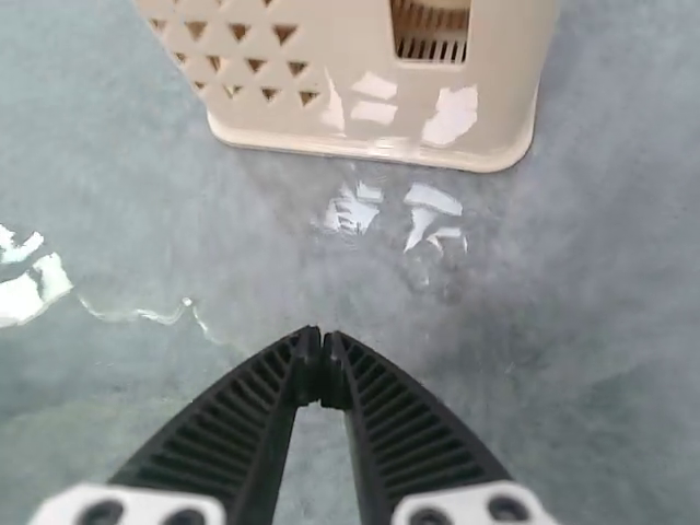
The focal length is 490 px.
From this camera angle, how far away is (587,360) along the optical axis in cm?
16.9

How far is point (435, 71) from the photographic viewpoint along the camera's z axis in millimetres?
159

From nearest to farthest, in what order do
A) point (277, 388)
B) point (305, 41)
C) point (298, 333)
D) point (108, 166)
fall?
point (277, 388) → point (298, 333) → point (305, 41) → point (108, 166)

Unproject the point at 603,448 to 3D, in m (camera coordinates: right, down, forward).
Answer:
(0.078, 0.060, 0.159)

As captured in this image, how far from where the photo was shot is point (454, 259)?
0.630 feet

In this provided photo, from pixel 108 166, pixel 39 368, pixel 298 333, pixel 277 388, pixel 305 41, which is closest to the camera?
pixel 277 388

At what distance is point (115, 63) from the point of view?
26.9cm

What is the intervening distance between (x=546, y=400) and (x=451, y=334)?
0.038 meters

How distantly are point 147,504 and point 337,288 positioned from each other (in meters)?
0.128

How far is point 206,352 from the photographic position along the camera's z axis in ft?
0.639

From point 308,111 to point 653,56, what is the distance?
5.92 inches

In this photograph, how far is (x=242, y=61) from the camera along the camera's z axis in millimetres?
178

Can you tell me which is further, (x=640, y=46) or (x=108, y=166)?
(x=108, y=166)

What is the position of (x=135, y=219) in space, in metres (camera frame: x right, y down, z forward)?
(-0.103, -0.020, 0.226)

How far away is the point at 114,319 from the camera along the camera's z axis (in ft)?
0.683

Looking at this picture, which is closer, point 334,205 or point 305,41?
point 305,41

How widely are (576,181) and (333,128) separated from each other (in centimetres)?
10.0

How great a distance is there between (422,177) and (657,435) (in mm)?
125

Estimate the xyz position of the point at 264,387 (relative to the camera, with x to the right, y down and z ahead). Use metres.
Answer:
(-0.021, 0.027, 0.106)

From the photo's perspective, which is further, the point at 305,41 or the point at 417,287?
the point at 417,287

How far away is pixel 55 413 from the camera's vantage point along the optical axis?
0.644ft

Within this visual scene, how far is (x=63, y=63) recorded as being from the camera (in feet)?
0.910

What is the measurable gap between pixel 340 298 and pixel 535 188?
89 millimetres
